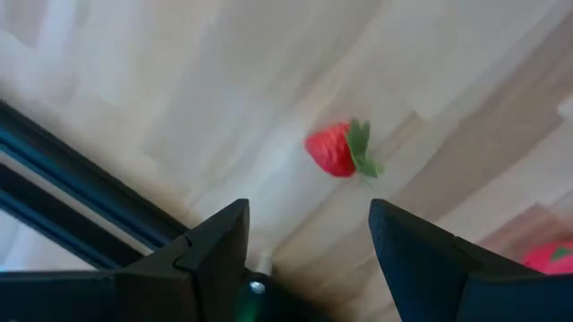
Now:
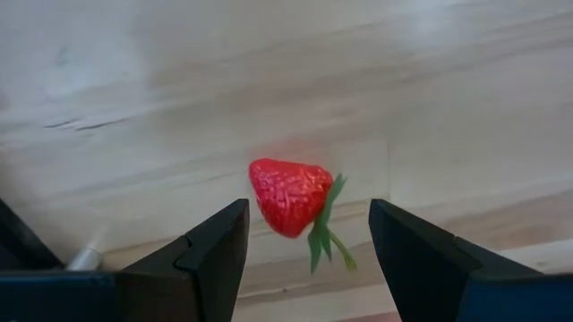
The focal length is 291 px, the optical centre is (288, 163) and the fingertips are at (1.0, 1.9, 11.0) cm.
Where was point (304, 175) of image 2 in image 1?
[332, 134]
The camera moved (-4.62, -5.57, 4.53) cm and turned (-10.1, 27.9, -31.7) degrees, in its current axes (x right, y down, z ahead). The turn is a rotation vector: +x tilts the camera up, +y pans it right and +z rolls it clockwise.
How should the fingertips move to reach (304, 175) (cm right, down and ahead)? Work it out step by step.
In image 1: (332, 134)
Lens distortion: small
Corrected for the turn = (332, 134) rotated by (10.1, -27.9, 31.7) degrees = (217, 70)
Disparity in y = 70 - 175 = -105 px
Pixels from centre = 70 - 163 = -93 px
Depth = (focal length * move down - pixels from centre * move ahead) / disparity = (291 * (-5.57) - (-93) * 4.53) / (-105) = (-1620.87 - (-421.29)) / (-105) = -1199.58 / (-105) = 11.4 cm
Right of the camera = (x - centre x) * depth / focal length = (304 - 288) * 11.4 / 291 = 0.6 cm
Down from the camera = (y - centre y) * depth / focal length = (175 - 163) * 11.4 / 291 = 0.5 cm
From the fingertips = (right, down, depth) - fingertips = (0.6, 0.5, 11.4) - (1.0, 1.9, 11.0) = (-0.4, -1.4, 0.4) cm
Would closing now pinch that exact spot? maybe
